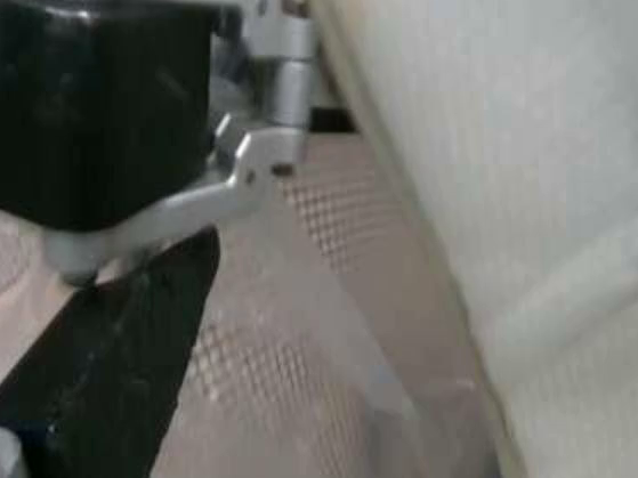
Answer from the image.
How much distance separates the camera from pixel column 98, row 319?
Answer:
Approx. 9.2 cm.
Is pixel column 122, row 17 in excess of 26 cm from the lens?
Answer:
No.
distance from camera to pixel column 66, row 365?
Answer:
Approx. 8.5 cm.
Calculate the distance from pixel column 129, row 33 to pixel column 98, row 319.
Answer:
Approx. 4.0 cm.
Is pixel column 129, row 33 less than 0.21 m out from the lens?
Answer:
Yes.
